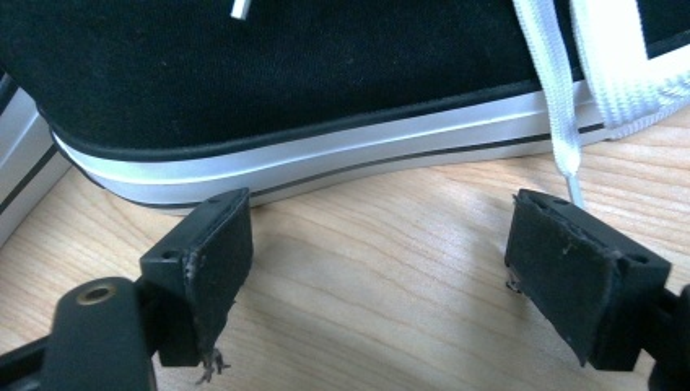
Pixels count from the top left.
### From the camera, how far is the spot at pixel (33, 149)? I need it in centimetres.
11.0 cm

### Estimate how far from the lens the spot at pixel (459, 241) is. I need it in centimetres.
10.8 cm

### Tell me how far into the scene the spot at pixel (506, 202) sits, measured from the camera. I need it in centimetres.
11.4 cm

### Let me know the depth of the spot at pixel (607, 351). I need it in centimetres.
6.3 cm

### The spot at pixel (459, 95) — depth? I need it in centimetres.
9.2 cm

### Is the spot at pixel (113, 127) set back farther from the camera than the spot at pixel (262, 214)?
No

